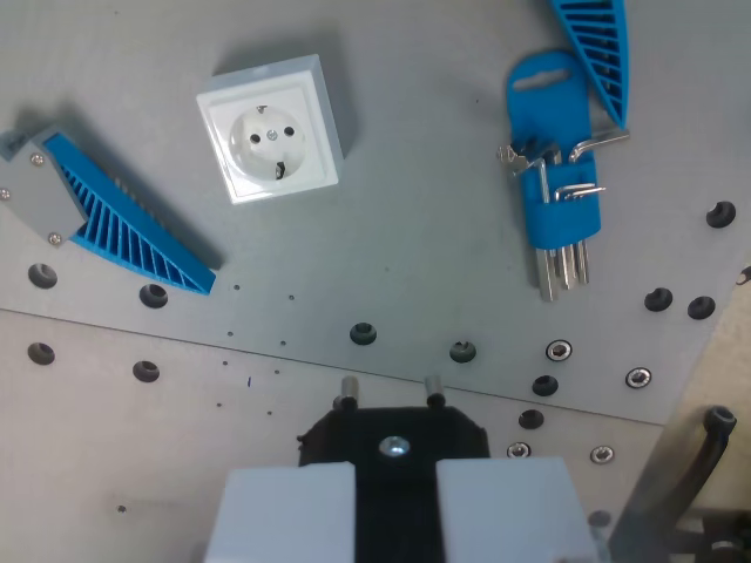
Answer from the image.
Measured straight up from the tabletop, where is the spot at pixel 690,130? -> It's 0.0 centimeters up.
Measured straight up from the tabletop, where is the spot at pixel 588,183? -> Its height is 2.2 centimeters.
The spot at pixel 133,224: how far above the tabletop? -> Its height is 3.1 centimeters.
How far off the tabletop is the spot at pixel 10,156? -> Its height is 3.8 centimeters.
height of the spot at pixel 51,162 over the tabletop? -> It's 4.0 centimeters up.
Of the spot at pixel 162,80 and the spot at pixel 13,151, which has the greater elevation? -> The spot at pixel 13,151 is higher.
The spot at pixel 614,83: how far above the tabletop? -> It's 2.2 centimeters up.
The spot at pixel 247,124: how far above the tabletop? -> It's 4.1 centimeters up.
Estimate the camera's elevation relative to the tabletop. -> The camera is at 41.5 centimeters.
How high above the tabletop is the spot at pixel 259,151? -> It's 3.4 centimeters up.
